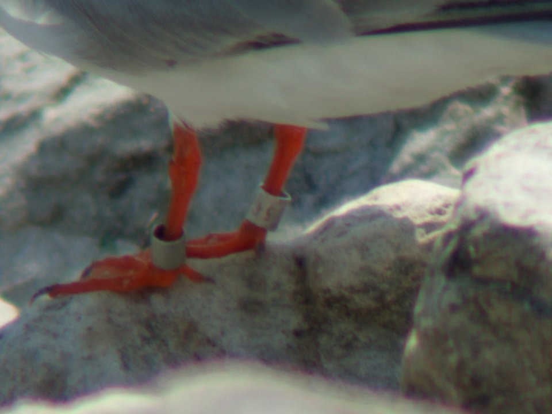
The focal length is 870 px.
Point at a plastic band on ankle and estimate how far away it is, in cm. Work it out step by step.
Location: (167, 250)
Opposite edges: (154, 227), (177, 268)
Span in the image = sqrt((177 - 154)^2 + (268 - 227)^2) = 47 px
Physical span: about 1.2 cm
Distance = focal length * physical span / span in the image = 870 * 1.2 / 47 = 22.2 cm
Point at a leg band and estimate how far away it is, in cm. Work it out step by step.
Location: (267, 209)
Opposite edges: (252, 222), (286, 192)
Span in the image = sqrt((286 - 252)^2 + (222 - 192)^2) = 45 px
Physical span: about 1.2 cm
Distance = focal length * physical span / span in the image = 870 * 1.2 / 45 = 23.2 cm
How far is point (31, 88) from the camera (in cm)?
29.1
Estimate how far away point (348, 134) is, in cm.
29.5
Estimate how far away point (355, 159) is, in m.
0.291
